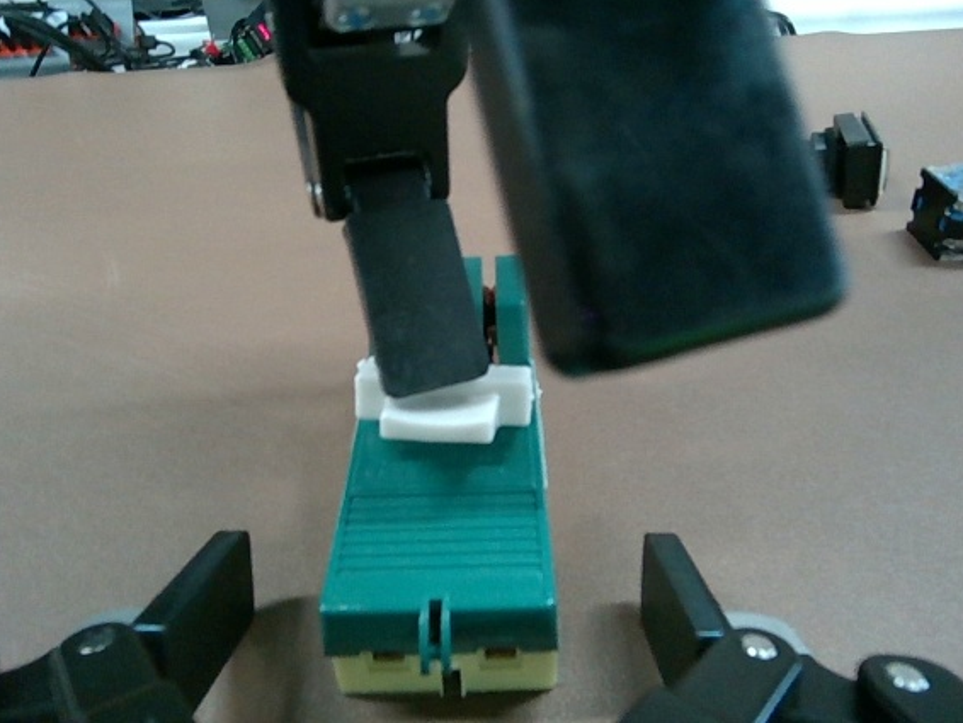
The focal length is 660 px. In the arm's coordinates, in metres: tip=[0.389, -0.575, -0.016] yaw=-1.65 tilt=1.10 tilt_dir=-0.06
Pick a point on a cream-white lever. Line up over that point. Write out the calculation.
Cream-white lever: at (448, 410)
Where the gripper would land: (445, 571)
Gap right in the picture ≈ 0.005 m
Gap up in the picture ≈ 0.002 m
Picture right, in the arm's axes = (cos(yaw), sin(yaw)) = (cos(-1.65), sin(-1.65)) = (-0.079, -0.997)
Picture up, in the arm's axes = (-sin(yaw), cos(yaw)) = (0.997, -0.079)
Move = gap right × picture right + gap up × picture up = 0.005 × (-0.079, -0.997) + 0.002 × (0.997, -0.079) = (0.002, -0.005) m
Target = tip + move = (0.389, -0.575) + (0.002, -0.005) = (0.391, -0.580) m
Length of the move = √(0.002² + (-0.005)²) = 0.005 m
Lined up before moving (within 0.02 m)? 0.005 < 0.02, so yes
